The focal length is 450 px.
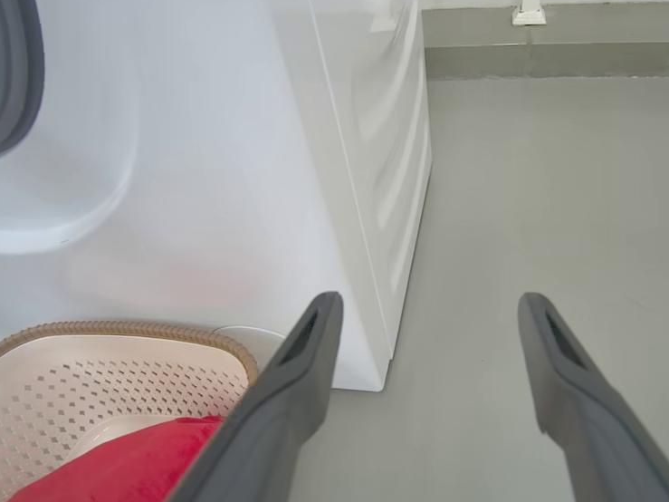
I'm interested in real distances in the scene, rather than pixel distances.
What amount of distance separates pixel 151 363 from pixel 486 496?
1.038 ft

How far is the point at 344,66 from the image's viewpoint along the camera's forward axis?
0.926 ft

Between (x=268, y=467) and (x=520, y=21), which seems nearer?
(x=268, y=467)

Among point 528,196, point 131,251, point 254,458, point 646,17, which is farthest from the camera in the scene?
point 646,17

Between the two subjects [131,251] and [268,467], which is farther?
[131,251]

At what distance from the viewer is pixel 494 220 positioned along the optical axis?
60.2 centimetres

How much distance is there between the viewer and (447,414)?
0.43 m

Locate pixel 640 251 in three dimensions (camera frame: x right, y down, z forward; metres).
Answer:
(0.381, 0.002, 0.505)

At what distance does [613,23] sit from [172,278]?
1.00 meters

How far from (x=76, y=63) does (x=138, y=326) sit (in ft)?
0.79

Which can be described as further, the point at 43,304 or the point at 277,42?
the point at 43,304

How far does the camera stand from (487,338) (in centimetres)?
47.6

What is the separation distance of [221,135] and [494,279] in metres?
0.39

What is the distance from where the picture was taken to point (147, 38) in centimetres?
22.0

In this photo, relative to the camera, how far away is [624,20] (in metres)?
0.85

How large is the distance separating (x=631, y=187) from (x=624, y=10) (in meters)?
0.58

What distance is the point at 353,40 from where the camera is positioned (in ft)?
0.97

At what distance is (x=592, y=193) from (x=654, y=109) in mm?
290

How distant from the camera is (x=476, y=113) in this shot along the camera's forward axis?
0.80 metres

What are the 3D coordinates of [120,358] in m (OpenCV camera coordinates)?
(-0.190, 0.097, 0.443)

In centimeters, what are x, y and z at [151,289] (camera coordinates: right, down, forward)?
(-14.4, 3.1, 38.8)

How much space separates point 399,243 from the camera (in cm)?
48.1

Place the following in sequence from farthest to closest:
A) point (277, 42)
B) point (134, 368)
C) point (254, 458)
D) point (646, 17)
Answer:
point (646, 17), point (134, 368), point (277, 42), point (254, 458)
